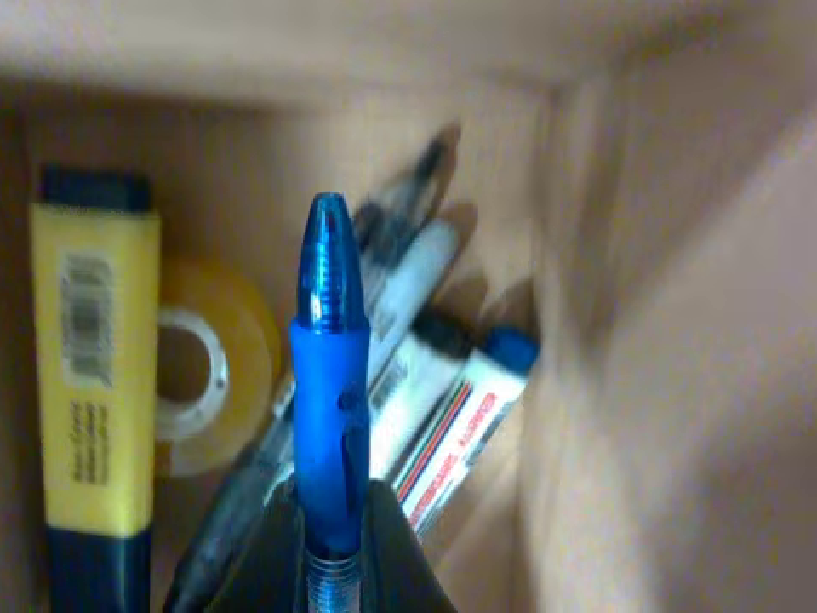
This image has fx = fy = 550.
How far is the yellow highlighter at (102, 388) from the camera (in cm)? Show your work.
True span ≈ 2.4 cm
Edges: (39, 388), (155, 388)
Span in pixels = 155 − 39 = 116 px
Depth = focal length × true span ÷ span in pixels = 550 × 2.4 ÷ 116 = 11.4 cm
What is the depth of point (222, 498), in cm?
14.6
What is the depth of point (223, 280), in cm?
13.9
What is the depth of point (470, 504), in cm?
15.8
